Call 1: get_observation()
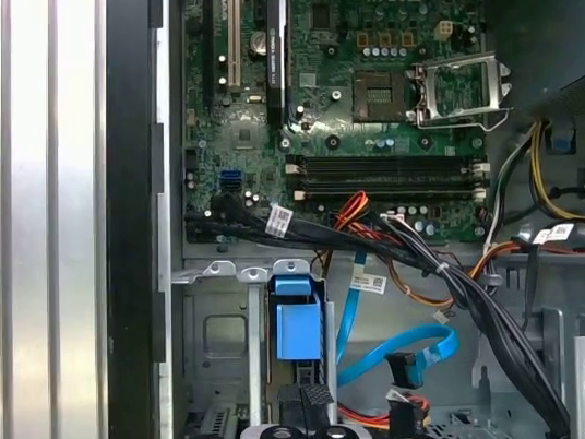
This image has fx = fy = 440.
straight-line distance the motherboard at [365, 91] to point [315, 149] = 6 centimeters.
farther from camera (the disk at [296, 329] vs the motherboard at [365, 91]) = The motherboard.
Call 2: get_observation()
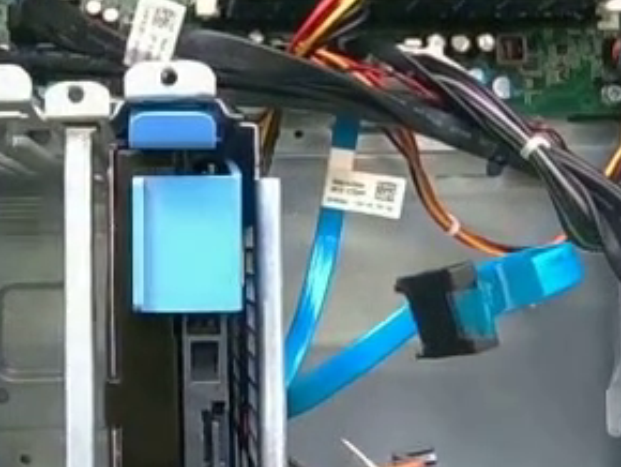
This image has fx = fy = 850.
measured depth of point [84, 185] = 16 centimeters.
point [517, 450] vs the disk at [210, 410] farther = Point [517, 450].
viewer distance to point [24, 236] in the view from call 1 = 36 centimeters.
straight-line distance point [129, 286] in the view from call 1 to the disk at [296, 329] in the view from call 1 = 8 centimeters.
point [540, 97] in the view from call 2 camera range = 33 centimeters.
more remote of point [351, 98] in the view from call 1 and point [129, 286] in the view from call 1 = Point [351, 98] in the view from call 1.
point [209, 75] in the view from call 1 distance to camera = 35 centimeters.
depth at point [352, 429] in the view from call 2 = 33 centimeters.
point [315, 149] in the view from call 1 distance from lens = 36 centimeters.
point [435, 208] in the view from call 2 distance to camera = 31 centimeters.
